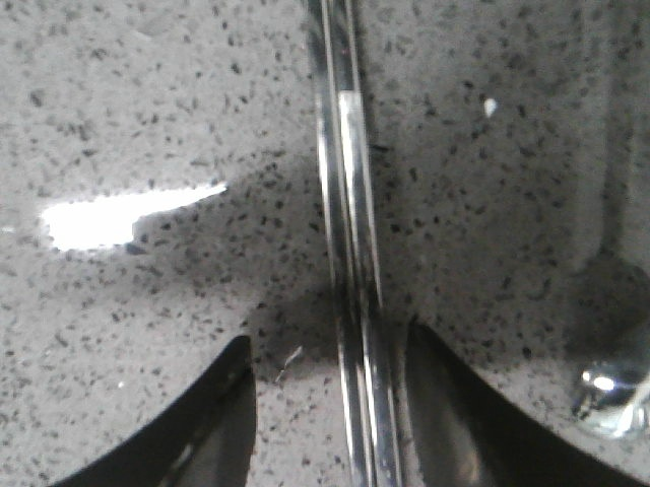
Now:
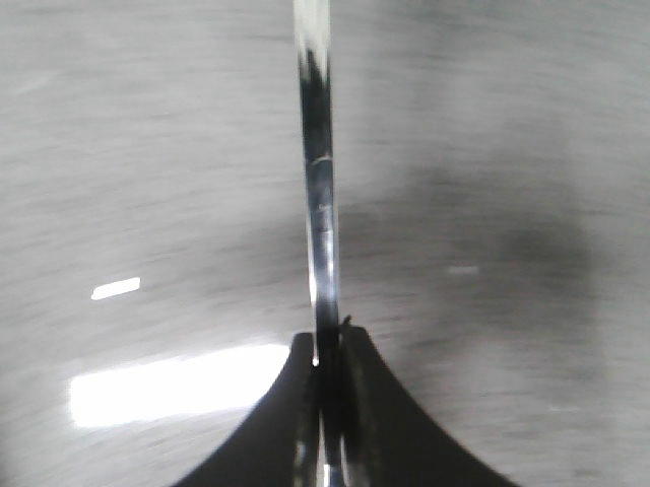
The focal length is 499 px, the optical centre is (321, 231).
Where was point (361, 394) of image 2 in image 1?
on the gripper
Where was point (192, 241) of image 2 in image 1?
[22, 33]
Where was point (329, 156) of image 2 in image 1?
moved
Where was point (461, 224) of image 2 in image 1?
[505, 20]
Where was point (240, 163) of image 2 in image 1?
out of view
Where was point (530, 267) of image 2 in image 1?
[608, 102]
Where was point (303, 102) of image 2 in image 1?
moved
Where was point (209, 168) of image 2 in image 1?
out of view
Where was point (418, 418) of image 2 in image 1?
on the gripper
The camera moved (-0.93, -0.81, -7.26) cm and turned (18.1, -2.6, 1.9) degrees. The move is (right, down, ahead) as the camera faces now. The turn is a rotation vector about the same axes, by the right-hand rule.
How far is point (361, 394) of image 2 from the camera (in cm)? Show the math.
In image 1: it moves with the camera, so can't triangulate
Estimated depth ≈ 8.5 cm
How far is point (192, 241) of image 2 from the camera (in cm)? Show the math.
In image 1: (22, 33)
Lens distortion: small
With the camera's turn undone = (22, 33) rotated by (-18.1, 2.6, -1.9) degrees = (67, 211)
Shift in x = 67 - 192 = -125 px
Pixels from centre = 67 - 321 = -254 px
Depth = (focal length · move right - pixels from centre · move ahead) / shift = (499 · (-0.93) - (-254) · (-7.26)) / (-125) = (-464.07 - 1844.04) / (-125) = -2308.11 / (-125) = 18.5 cm
